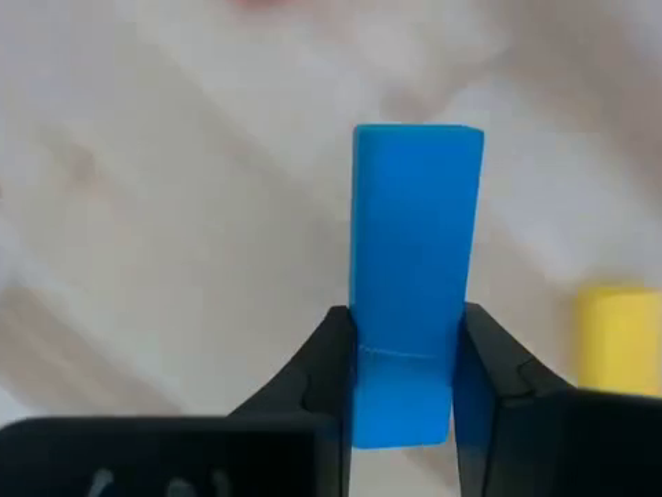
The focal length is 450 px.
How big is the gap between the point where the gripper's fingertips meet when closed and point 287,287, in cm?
7.2

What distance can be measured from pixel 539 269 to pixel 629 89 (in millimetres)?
77

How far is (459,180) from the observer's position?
0.280 ft

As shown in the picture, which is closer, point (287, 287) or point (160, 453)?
point (160, 453)

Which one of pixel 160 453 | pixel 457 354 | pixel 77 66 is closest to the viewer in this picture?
pixel 160 453

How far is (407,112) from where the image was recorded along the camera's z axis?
0.548 feet

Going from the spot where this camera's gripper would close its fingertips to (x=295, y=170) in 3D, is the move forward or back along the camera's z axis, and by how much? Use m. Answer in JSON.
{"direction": "forward", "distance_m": 0.060}

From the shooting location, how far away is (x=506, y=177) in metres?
0.172

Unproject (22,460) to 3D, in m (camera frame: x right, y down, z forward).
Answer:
(-0.025, 0.017, 0.035)

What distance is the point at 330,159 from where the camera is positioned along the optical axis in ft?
0.553

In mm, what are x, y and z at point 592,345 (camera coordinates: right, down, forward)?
(106, 39, 177)

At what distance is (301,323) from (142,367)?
6.5cm

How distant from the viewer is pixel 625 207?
6.92 inches

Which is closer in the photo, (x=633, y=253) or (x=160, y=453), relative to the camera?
(x=160, y=453)

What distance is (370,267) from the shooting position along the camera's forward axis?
0.089 m

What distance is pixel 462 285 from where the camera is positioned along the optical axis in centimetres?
9.0

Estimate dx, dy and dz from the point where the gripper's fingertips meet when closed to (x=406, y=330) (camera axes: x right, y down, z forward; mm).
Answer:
(3, -2, -17)

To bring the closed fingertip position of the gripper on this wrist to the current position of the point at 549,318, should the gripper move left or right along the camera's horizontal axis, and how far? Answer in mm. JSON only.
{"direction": "right", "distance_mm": 78}

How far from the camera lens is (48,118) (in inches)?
6.39

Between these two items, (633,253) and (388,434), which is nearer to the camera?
(388,434)

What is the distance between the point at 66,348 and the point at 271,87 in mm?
128

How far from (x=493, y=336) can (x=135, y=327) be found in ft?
0.462

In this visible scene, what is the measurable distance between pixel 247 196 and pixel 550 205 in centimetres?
11.9

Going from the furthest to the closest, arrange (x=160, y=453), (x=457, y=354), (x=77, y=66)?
(x=77, y=66)
(x=457, y=354)
(x=160, y=453)

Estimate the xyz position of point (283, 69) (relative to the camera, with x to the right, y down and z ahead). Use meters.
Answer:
(-0.017, -0.065, 0.163)

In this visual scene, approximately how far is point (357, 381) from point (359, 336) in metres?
0.010

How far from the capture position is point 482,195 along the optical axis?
0.173 metres
